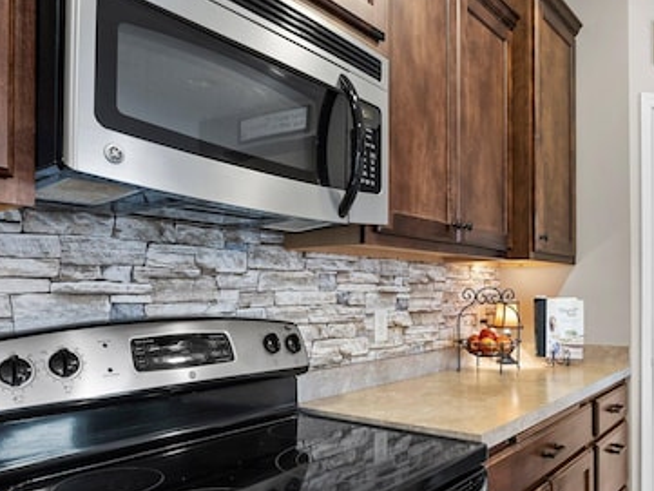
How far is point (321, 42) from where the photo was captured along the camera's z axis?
1391 millimetres

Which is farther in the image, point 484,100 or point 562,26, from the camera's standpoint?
point 562,26

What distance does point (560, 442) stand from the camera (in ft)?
5.79

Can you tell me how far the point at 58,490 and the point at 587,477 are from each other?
169 cm

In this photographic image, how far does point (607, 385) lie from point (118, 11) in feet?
6.68

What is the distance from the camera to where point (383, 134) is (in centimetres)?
157

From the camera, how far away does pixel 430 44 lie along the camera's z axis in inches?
76.2

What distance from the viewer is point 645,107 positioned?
2.59m

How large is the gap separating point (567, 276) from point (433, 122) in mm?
1275

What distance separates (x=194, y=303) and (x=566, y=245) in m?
1.78

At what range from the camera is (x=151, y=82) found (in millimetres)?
1064

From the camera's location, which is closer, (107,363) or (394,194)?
(107,363)

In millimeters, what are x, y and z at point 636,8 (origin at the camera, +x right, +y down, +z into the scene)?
(1413, -1080, 2671)

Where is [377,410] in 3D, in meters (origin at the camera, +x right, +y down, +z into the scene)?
(0.14, 0.46, 1.64)

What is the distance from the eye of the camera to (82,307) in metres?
1.33

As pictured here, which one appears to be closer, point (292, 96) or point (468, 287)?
point (292, 96)

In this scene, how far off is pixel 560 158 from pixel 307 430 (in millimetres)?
1789

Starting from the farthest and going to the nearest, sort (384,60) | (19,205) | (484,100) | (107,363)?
(484,100)
(384,60)
(107,363)
(19,205)

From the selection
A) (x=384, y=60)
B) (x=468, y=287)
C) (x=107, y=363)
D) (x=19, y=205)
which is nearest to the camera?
(x=19, y=205)

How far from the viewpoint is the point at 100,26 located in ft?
3.23

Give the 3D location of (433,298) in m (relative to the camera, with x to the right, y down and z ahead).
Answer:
(0.44, 0.22, 2.42)

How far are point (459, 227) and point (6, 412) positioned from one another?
54.5 inches

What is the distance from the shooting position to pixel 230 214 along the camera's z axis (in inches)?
55.5
